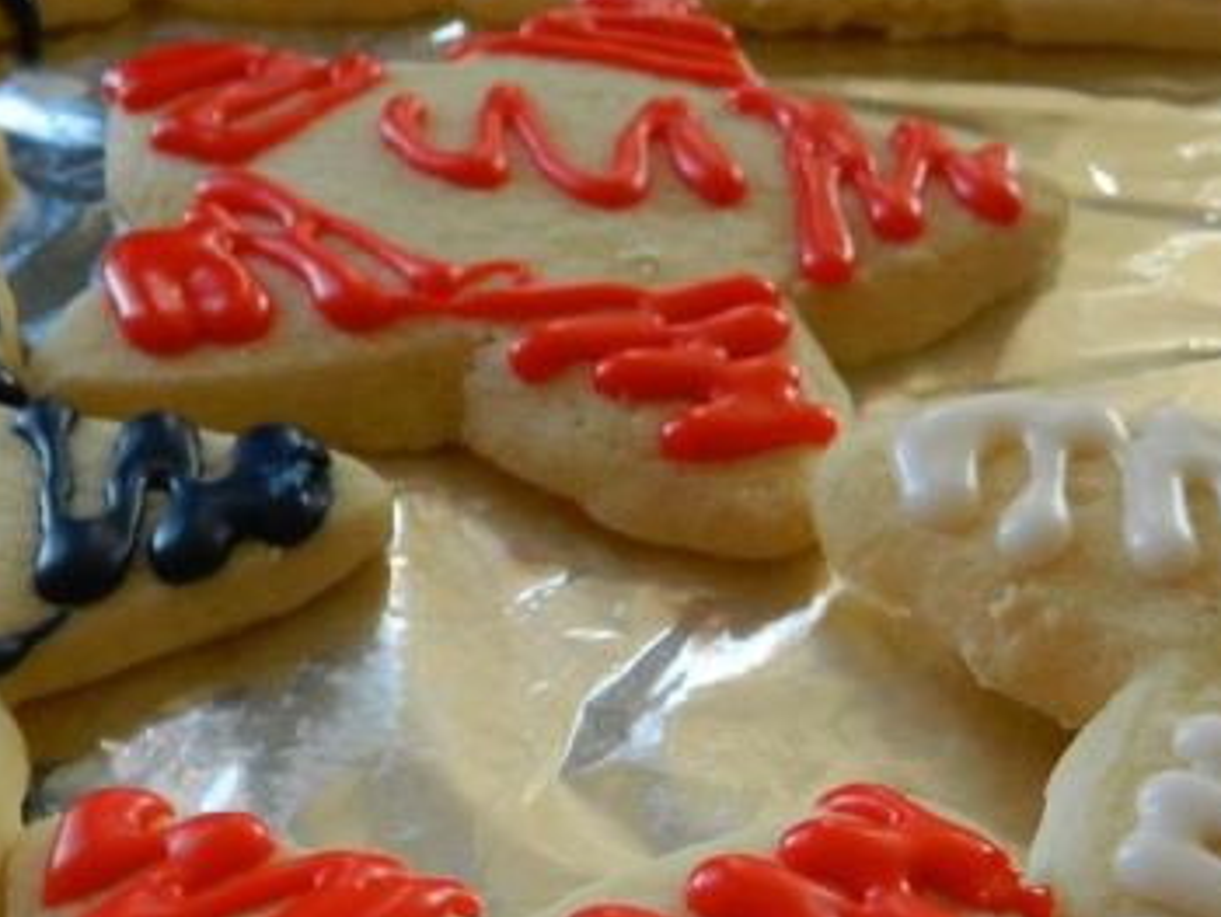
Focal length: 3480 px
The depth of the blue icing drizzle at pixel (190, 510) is 0.262 metres.
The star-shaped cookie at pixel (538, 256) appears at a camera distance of 0.289 metres.
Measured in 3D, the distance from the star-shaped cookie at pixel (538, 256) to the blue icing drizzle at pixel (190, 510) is 0.043 metres.
